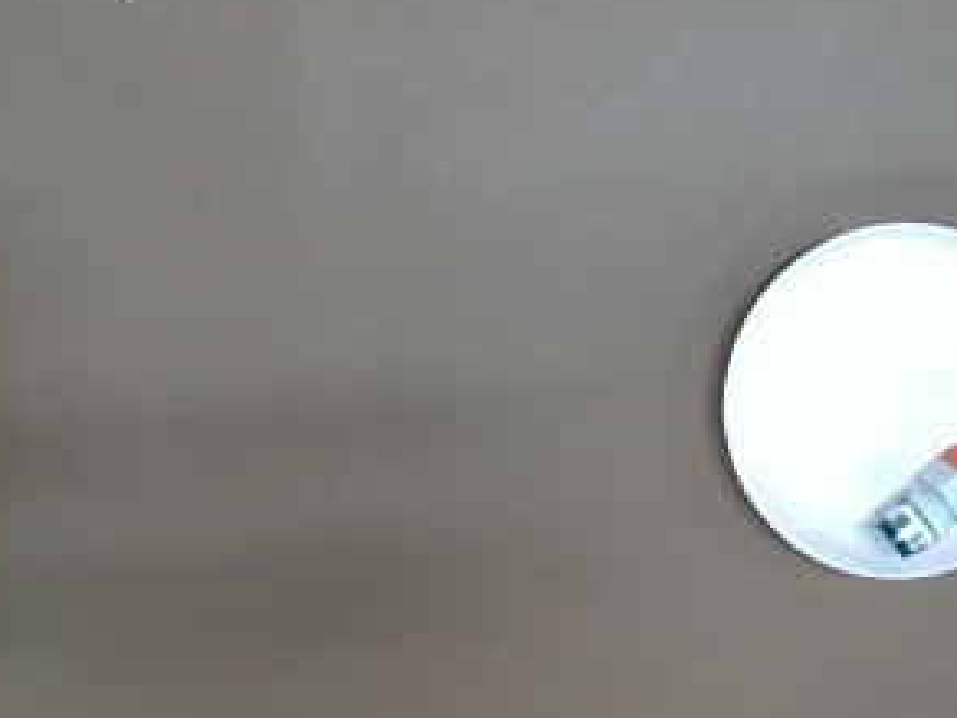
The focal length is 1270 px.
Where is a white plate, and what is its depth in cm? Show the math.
Position in the image: (902, 342)
Opposite edges: (901, 224), (901, 578)
Size in the image = 578 - 224 = 354 px
Actual size ≈ 18.3 cm
Distance from the camera = focal length · actual size / size in the image = 1270 · 18.3 / 354 = 65.7 cm
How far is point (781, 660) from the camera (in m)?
0.677
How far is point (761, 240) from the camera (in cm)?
65.7
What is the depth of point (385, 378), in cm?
65.9
